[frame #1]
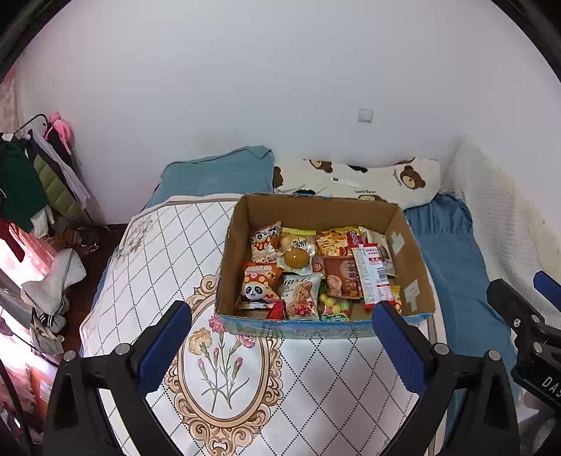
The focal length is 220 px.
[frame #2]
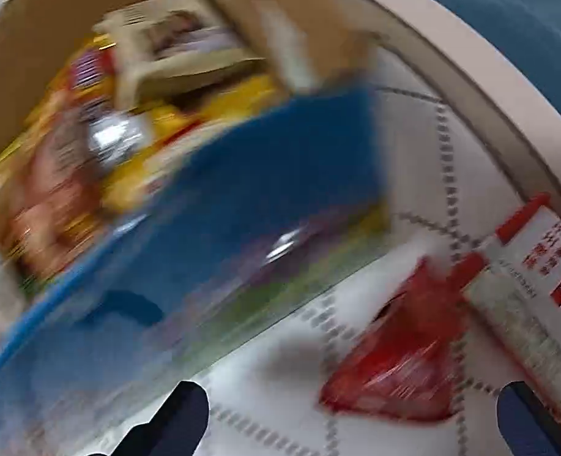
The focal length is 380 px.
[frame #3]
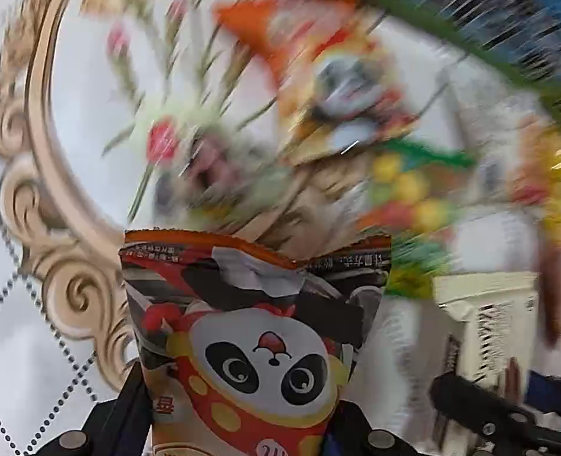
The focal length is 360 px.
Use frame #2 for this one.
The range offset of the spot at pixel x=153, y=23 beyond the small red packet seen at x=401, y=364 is 5.9 centimetres.
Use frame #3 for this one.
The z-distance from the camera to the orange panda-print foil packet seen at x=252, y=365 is 8.6 centimetres.
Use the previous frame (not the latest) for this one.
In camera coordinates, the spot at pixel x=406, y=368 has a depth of 13.2 centimetres.
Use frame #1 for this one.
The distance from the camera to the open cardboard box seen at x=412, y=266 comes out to 34.5 centimetres.
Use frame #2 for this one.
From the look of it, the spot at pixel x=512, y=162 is 13.8 centimetres from the camera.
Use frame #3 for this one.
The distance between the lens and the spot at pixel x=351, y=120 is 17.4 centimetres.
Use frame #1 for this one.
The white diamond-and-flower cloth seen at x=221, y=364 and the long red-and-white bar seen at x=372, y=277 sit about 29.4 centimetres from each other.
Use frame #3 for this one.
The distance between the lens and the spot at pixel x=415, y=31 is 18.7 centimetres.
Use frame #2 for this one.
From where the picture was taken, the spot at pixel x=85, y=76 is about 19.1 centimetres away.
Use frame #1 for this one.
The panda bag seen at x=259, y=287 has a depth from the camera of 34.5 centimetres.
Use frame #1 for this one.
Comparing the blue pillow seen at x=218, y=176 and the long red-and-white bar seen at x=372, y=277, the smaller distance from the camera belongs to the long red-and-white bar.
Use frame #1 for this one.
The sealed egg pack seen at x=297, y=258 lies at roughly 37.4 centimetres from the camera.
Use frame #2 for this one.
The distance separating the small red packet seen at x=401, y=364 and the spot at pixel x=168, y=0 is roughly 25.2 centimetres.
